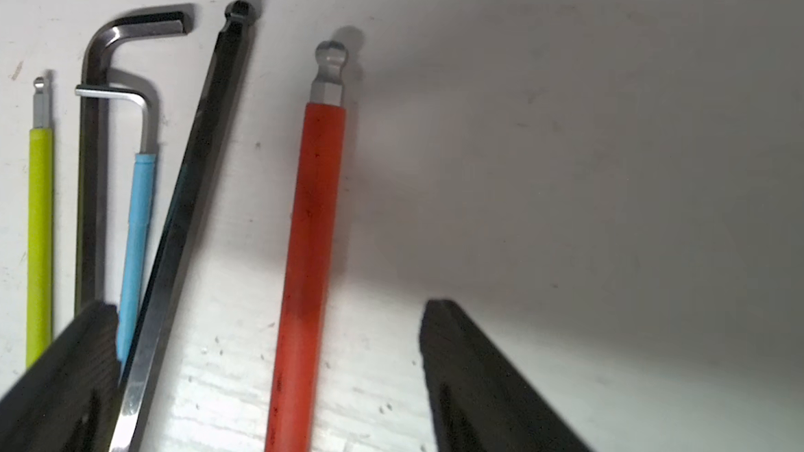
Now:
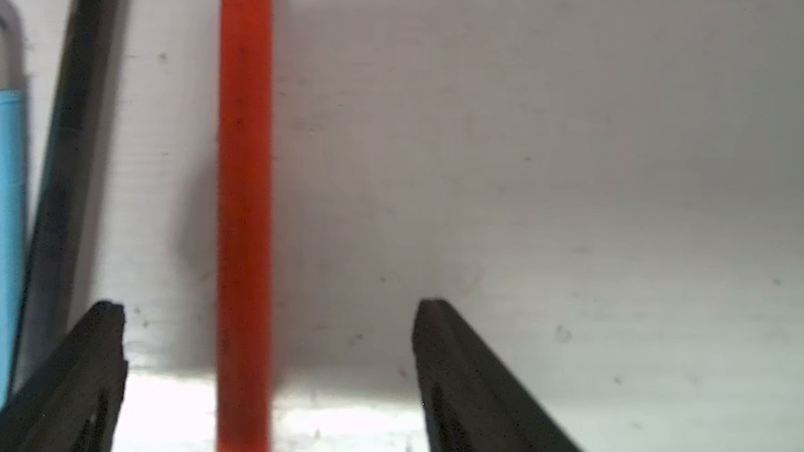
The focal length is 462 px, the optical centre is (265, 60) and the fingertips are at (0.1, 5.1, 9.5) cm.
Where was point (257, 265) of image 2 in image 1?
[310, 326]
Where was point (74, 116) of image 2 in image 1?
[192, 182]
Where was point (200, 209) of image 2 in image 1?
[272, 270]
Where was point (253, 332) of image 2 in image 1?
[303, 379]
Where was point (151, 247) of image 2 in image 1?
[232, 292]
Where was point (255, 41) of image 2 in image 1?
[328, 149]
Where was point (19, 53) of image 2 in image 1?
[157, 126]
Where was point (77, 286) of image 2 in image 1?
[178, 312]
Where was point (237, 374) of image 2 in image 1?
[287, 408]
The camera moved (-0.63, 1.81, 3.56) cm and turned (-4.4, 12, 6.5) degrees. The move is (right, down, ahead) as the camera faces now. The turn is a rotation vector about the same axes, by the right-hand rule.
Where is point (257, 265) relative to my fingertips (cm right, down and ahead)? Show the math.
In image 1: (310, 326)
Lens distortion: small, but non-square pixels can throw off triangulation
Depth ≈ 10.9 cm
Right of the camera ≈ -0.2 cm
Down from the camera ≈ 4.5 cm
Offset = (right, down, depth) − fingertips = (-0.2, 4.5, 10.9) − (0.1, 5.1, 9.5) = (-0.3, -0.6, 1.4) cm
Between the fingers? maybe
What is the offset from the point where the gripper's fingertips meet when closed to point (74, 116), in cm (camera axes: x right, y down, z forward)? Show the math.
In image 1: (192, 182)
Lens distortion: small, but non-square pixels can throw off triangulation
Depth ≈ 11.3 cm
Right of the camera = (x − centre x) × depth / focal length = (74 − 265) × 11.3 / 462 = -4.7 cm
Down from the camera = (y − centre y) × depth / focal length = (116 − 60) × 11.3 / 462 = 1.4 cm
Offset = (right, down, depth) − fingertips = (-4.7, 1.4, 11.3) − (0.1, 5.1, 9.5) = (-4.8, -3.7, 1.8) cm
Between the fingers? no
